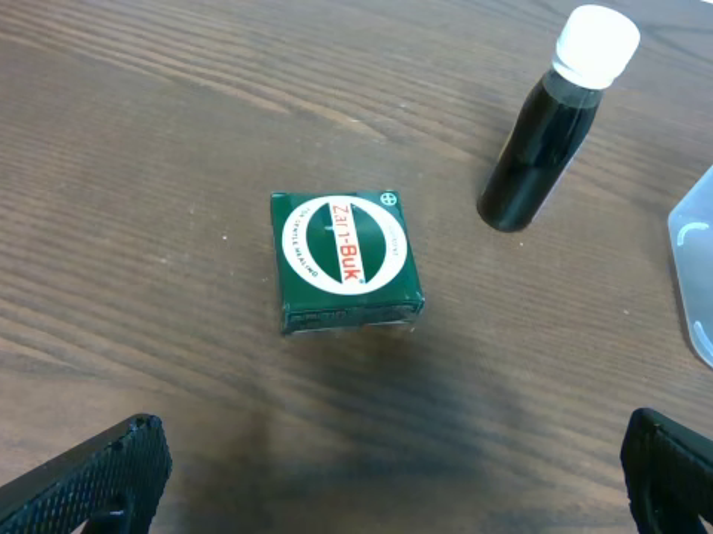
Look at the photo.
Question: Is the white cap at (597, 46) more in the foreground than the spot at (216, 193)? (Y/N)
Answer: Y

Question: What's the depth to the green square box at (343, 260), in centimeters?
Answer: 21.2

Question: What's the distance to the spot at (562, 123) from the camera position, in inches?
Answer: 8.3

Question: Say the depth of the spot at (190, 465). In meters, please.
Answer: 0.183

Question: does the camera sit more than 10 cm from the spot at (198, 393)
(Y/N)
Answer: Y

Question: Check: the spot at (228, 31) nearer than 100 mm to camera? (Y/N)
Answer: N

